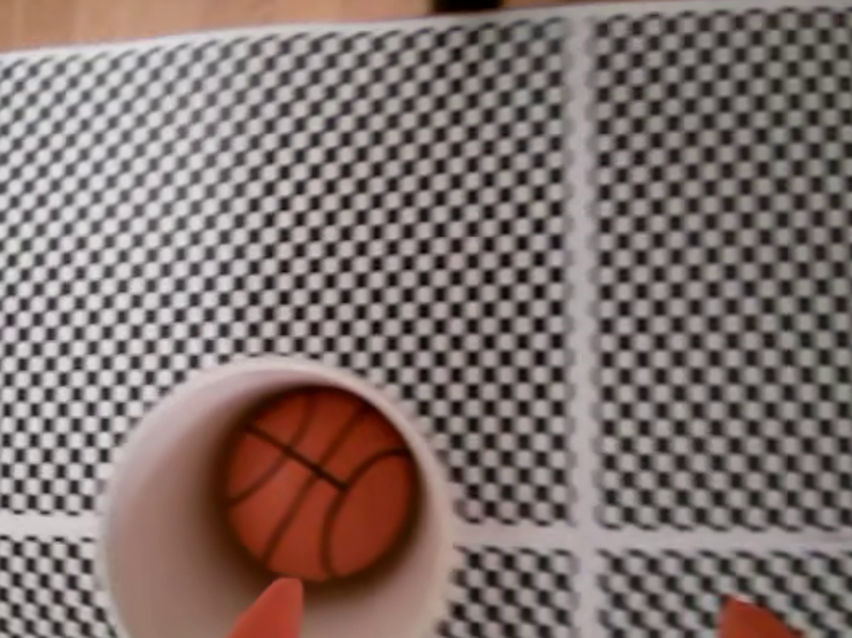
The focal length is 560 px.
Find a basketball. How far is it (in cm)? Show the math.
Position in the image: (319, 474)
Opposite edges: (224, 484), (416, 484)
Size in pixels = 416 − 224 = 192 px
Real size ≈ 7.9 cm
Distance = focal length × real size / size in pixels = 560 × 7.9 / 192 = 23.0 cm
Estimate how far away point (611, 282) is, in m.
0.232
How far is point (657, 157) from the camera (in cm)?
23.1
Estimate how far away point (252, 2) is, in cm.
81.6
